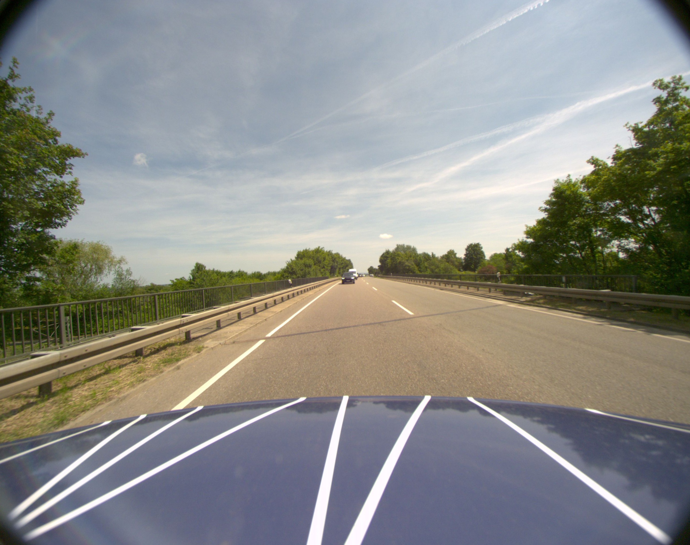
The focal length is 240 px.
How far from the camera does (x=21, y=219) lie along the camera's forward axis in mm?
6122

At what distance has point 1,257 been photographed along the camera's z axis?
5.49 meters

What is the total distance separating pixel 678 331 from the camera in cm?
602

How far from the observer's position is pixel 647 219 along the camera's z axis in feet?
38.6

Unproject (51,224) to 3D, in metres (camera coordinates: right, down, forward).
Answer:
(-8.22, -1.40, 6.75)

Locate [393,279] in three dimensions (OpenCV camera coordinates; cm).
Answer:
(944, 87, 4859)

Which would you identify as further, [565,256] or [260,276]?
[260,276]

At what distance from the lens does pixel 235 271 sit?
63.4 meters

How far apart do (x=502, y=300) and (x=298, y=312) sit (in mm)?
10718

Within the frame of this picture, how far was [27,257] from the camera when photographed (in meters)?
6.18

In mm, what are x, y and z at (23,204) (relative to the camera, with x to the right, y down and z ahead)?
(-8634, -1901, 6488)

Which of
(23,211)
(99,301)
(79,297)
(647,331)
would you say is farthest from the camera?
(99,301)

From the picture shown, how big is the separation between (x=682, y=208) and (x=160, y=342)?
51.5 feet

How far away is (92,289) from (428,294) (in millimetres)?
41130

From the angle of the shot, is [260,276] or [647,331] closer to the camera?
[647,331]

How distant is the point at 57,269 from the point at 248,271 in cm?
6189

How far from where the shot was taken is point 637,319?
7.39 meters

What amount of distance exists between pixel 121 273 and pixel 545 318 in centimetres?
4711

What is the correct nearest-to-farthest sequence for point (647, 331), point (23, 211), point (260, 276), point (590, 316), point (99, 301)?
point (23, 211), point (647, 331), point (590, 316), point (99, 301), point (260, 276)

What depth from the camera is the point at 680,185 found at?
7.58m

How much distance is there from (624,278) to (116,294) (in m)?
51.8

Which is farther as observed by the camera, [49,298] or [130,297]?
[130,297]

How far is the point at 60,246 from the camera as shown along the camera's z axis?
7.12 m
